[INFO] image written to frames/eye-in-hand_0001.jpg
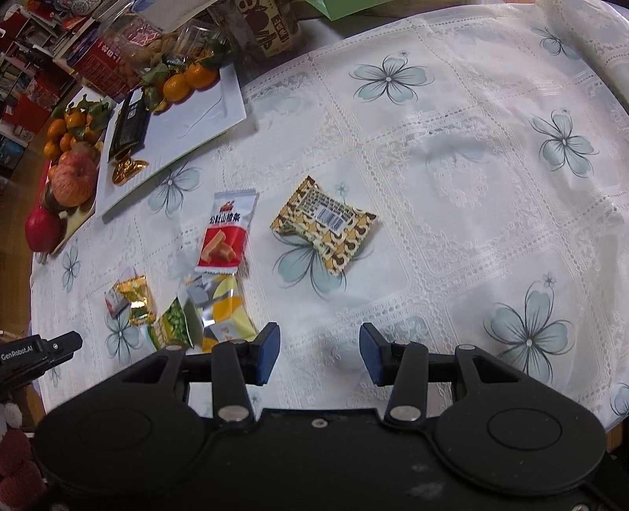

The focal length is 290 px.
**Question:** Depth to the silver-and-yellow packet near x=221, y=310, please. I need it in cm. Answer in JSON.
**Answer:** {"estimate_cm": 21.9}

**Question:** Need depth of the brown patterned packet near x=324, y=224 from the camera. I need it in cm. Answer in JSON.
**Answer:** {"estimate_cm": 21.0}

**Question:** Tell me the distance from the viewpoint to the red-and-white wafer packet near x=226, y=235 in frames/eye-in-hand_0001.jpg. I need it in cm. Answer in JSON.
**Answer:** {"estimate_cm": 23.9}

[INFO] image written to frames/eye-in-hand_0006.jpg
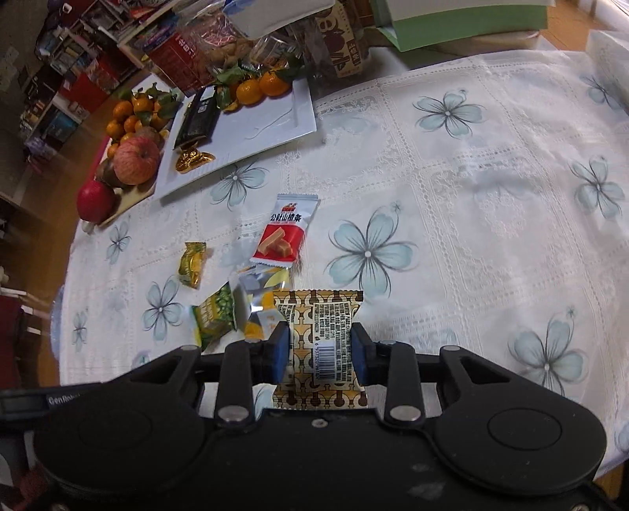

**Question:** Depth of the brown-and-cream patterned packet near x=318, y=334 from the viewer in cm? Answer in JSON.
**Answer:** {"estimate_cm": 14.2}

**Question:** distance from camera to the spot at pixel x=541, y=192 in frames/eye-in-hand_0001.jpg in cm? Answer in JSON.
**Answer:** {"estimate_cm": 18.6}

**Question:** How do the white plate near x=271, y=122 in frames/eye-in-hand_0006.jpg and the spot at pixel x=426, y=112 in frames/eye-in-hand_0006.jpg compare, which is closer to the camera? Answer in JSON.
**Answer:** {"estimate": "spot at pixel x=426, y=112 in frames/eye-in-hand_0006.jpg"}

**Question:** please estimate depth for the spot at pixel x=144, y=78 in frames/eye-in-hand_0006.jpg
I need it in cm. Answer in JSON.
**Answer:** {"estimate_cm": 153.9}

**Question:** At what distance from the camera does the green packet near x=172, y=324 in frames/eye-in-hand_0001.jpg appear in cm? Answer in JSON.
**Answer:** {"estimate_cm": 22.4}

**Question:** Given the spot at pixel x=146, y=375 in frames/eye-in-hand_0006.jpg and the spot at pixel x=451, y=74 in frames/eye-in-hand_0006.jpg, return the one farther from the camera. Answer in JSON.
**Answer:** {"estimate": "spot at pixel x=451, y=74 in frames/eye-in-hand_0006.jpg"}

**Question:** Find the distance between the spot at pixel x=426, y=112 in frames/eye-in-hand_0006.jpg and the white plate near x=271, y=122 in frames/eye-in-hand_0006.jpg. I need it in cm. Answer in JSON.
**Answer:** {"estimate_cm": 19.1}

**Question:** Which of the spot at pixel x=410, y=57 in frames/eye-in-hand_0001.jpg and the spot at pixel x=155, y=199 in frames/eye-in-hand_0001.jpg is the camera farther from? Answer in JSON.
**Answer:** {"estimate": "spot at pixel x=155, y=199 in frames/eye-in-hand_0001.jpg"}

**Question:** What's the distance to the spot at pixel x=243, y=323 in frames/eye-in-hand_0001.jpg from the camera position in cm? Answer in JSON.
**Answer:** {"estimate_cm": 22.0}

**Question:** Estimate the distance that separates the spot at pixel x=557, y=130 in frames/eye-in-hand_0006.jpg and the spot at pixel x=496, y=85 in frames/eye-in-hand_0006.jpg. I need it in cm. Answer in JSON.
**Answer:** {"estimate_cm": 9.0}

